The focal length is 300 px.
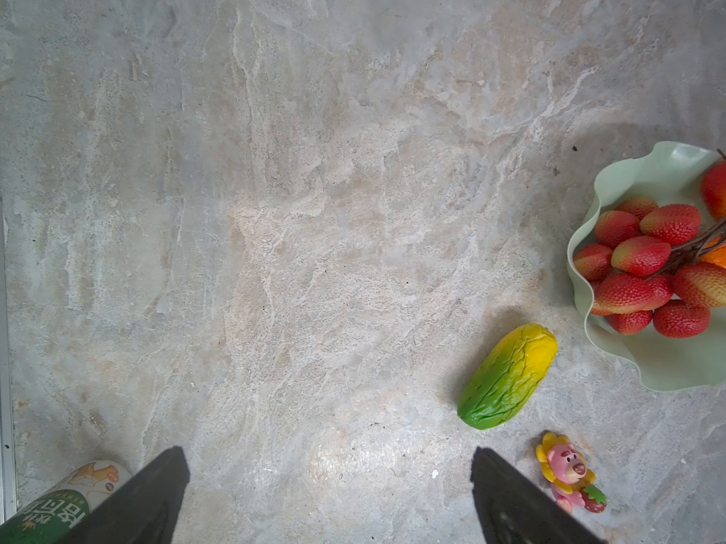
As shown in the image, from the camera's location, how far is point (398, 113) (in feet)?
1.133

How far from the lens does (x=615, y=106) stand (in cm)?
41.1

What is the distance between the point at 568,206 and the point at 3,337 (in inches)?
23.68

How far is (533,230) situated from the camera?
0.376 m

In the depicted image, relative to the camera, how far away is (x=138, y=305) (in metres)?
0.274

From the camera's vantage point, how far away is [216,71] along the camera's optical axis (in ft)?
0.994

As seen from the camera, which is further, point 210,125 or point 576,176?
point 576,176

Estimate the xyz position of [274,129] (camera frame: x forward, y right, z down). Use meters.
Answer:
(0.313, -0.093, -0.137)

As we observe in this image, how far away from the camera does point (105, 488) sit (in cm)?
23.1

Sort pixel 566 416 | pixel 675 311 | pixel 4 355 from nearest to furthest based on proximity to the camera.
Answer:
pixel 4 355, pixel 675 311, pixel 566 416

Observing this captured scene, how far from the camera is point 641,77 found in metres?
0.422

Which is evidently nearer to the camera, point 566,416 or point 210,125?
point 210,125

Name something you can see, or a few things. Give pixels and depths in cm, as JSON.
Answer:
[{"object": "green-to-yellow fruit", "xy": [507, 376], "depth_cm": 31.7}]

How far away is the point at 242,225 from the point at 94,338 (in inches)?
6.76

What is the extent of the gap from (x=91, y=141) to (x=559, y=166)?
50.1 cm

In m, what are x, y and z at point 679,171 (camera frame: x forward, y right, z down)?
(0.386, 0.348, -0.103)

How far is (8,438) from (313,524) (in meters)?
0.299

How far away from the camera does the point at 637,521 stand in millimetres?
388
